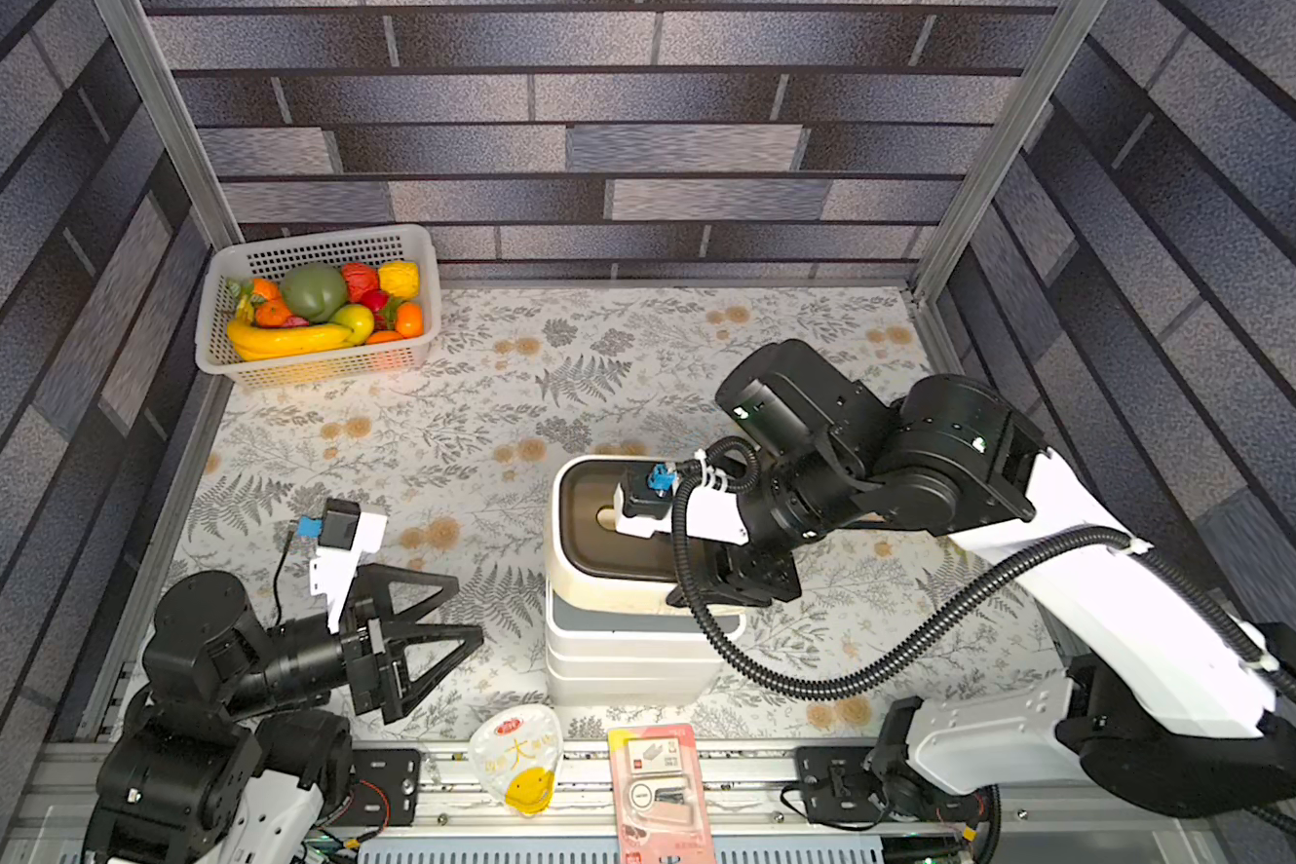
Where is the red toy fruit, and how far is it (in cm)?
(361, 279), 115.2 cm
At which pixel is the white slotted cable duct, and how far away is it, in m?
(533, 861), 0.721 m
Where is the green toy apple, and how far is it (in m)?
(359, 318), 1.068 m
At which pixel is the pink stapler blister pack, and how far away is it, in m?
(658, 775), 0.751 m
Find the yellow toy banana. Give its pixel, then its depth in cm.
(247, 341), 106.8 cm
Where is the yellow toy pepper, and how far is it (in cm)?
(400, 279), 116.6 cm
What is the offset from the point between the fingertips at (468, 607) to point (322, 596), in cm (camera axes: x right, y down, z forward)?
-10.8, -2.3, -4.1
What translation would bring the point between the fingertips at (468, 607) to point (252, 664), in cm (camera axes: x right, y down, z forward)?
-14.2, 0.9, -8.7
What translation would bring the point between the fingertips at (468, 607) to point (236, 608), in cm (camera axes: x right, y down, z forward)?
-14.1, -4.1, -11.5
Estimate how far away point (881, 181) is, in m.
1.12
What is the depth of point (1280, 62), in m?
0.65
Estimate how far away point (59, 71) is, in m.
0.80
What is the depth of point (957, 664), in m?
0.84
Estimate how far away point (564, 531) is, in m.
0.57
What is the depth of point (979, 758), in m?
0.57
